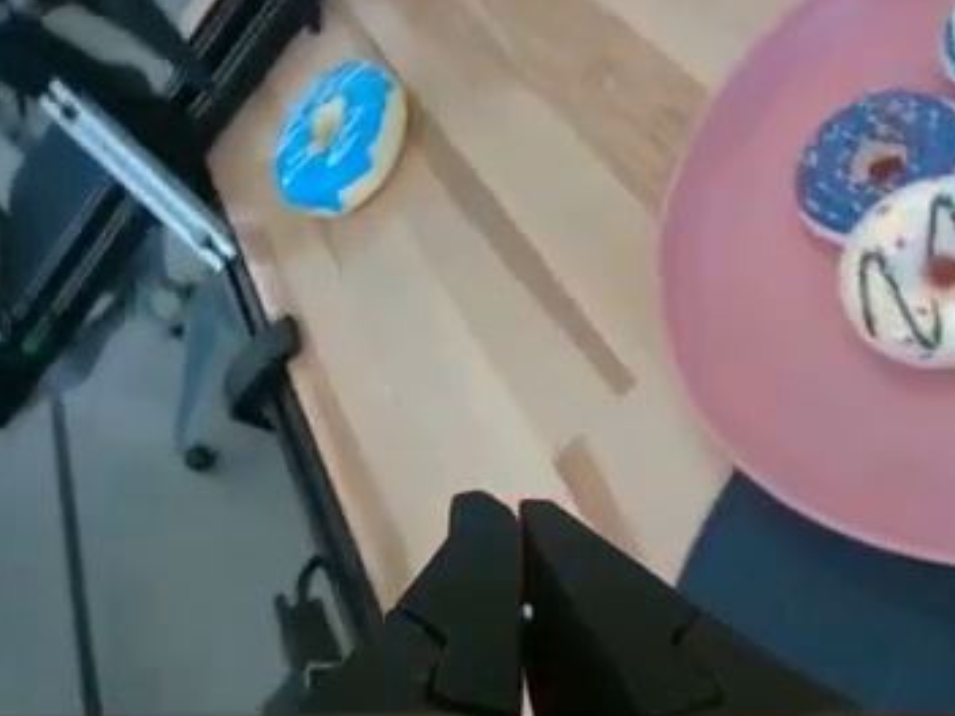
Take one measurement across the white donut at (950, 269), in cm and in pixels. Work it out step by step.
Physical size ≈ 4.9 cm
Edge pixels: (948, 177), (948, 367)
Size in pixels = 367 − 177 = 190 px
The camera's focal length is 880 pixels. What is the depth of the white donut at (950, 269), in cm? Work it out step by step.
Depth = focal length × physical size / size in pixels = 880 × 4.9 / 190 = 22.7 cm
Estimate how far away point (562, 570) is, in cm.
8.4
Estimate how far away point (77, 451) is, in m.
2.491
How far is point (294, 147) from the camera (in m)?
0.470
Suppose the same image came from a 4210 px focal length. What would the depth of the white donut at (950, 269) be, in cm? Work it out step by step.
Depth = focal length × physical size / size in pixels = 4210 × 4.9 / 190 = 108.6 cm
